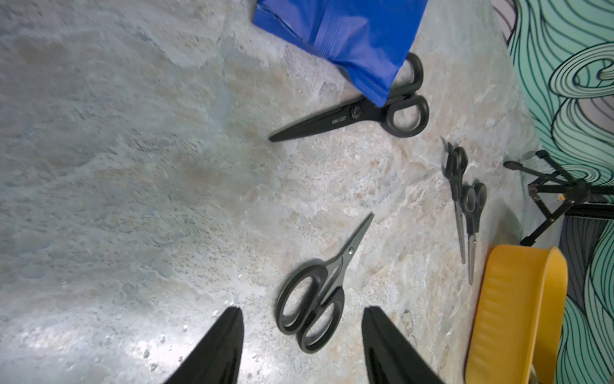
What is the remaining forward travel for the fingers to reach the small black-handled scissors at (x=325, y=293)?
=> Roughly 0.056 m
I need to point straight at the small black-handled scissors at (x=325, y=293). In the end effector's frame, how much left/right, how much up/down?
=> 0.017 m right / 0.053 m down
